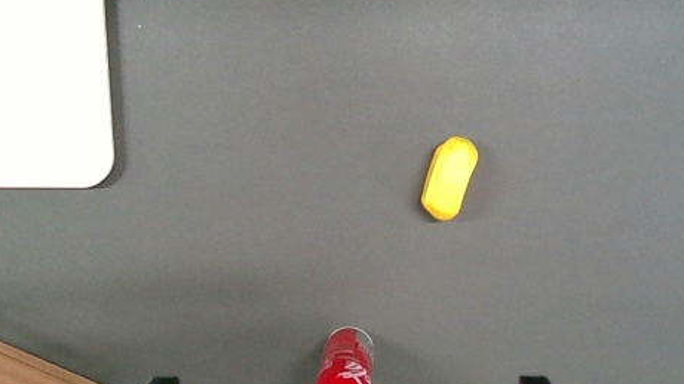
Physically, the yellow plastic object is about 8.5 centimeters in length.
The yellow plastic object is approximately 3.8 centimeters in width.
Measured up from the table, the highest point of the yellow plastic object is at 3.9 centimeters.
